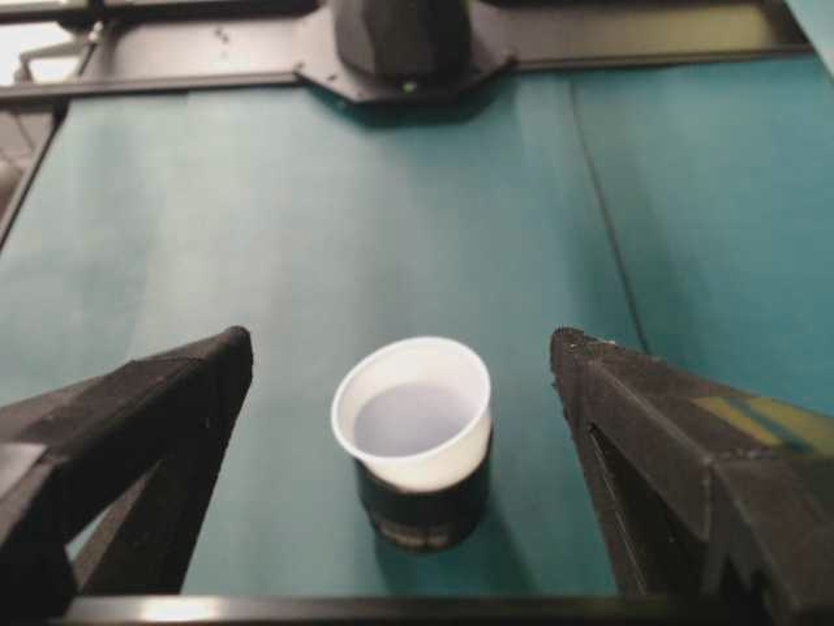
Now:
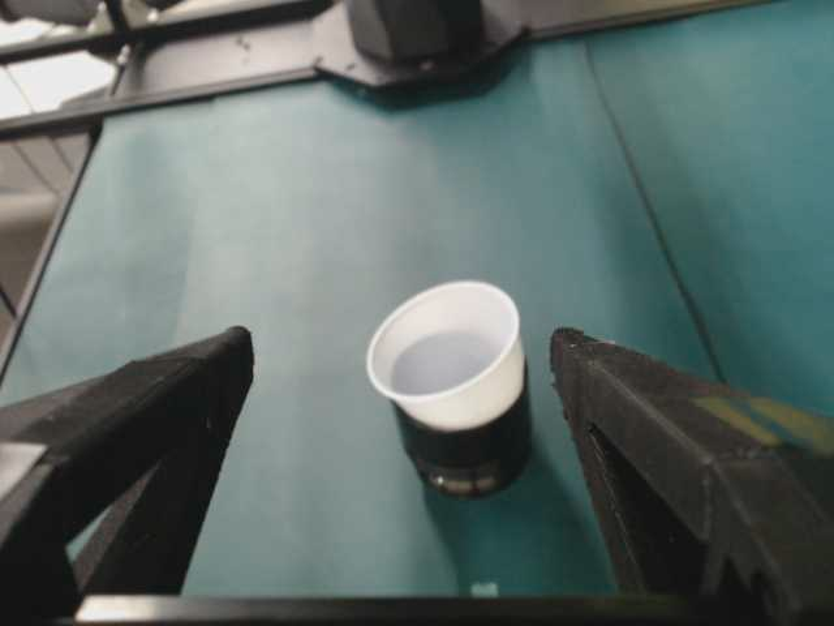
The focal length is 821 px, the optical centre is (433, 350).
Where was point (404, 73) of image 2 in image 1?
[386, 91]
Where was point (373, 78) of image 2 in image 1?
[354, 93]
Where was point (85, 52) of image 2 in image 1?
[55, 24]
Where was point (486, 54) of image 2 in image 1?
[471, 81]
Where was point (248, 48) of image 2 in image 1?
[227, 42]
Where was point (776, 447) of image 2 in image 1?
on the gripper
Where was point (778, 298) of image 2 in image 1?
[738, 370]
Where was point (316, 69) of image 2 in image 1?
[296, 75]
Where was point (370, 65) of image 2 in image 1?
[352, 78]
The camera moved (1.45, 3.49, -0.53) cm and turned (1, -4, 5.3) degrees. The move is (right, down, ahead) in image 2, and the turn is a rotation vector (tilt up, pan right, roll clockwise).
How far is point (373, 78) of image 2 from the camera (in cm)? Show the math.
Match in image 1: (354, 93)
Lens distortion: small
With the camera's turn undone = (354, 93) rotated by (-1, 4, -5.3) degrees = (389, 116)
Disparity in y = 116 - 78 = 38 px
Pixels from centre = 116 - 350 = -234 px
Depth = (focal length * move down - pixels from centre * move ahead) / disparity = (821 * 3.49 - (-234) * (-0.53)) / 38 = (2865.29 - 124.02) / 38 = 2741.27 / 38 = 72.1 cm
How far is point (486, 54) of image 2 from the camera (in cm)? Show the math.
Match in image 1: (471, 81)
Lens distortion: small
With the camera's turn undone = (471, 81) rotated by (-1, 4, -5.3) degrees = (504, 91)
Disparity in y = 91 - 54 = 37 px
Pixels from centre = 91 - 350 = -259 px
Depth = (focal length * move down - pixels from centre * move ahead) / disparity = (821 * 3.49 - (-259) * (-0.53)) / 37 = (2865.29 - 137.27) / 37 = 2728.02 / 37 = 73.7 cm
